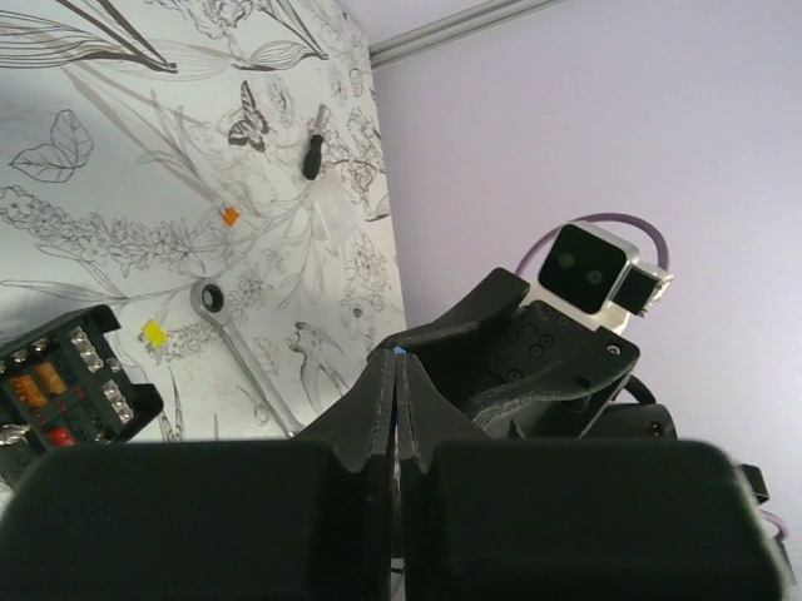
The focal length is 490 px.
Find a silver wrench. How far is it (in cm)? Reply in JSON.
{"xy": [207, 297], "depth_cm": 43.9}
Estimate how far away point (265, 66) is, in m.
0.57
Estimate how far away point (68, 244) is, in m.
0.33
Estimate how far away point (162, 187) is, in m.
0.41
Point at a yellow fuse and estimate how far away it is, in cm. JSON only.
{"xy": [54, 385], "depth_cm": 27.6}
